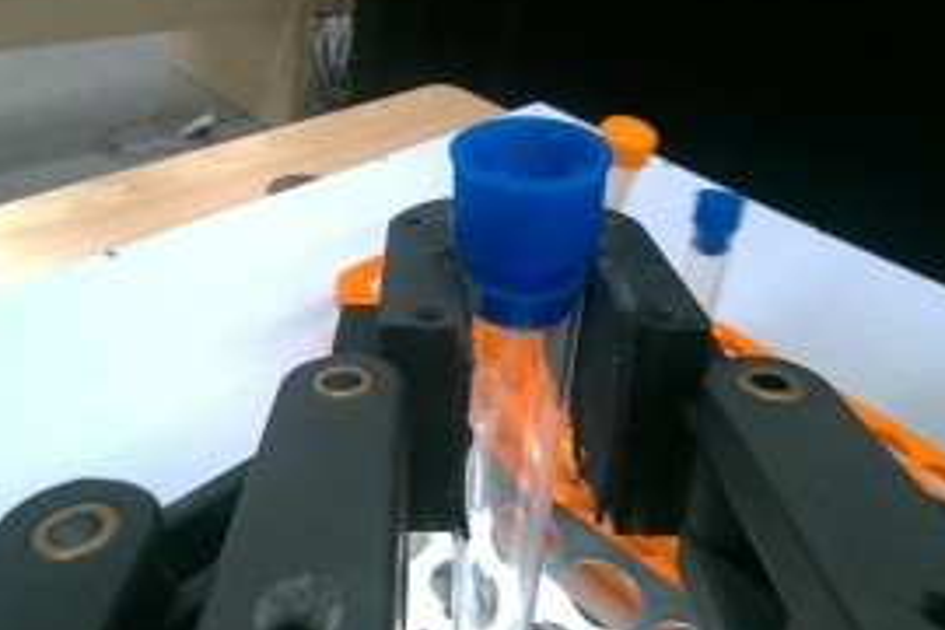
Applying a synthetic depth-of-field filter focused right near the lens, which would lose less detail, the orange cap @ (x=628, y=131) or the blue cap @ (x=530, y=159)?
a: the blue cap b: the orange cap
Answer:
a: the blue cap
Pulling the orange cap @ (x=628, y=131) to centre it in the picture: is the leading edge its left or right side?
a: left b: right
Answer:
a: left
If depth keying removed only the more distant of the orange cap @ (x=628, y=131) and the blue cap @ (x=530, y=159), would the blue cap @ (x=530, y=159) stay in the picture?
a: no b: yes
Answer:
b: yes
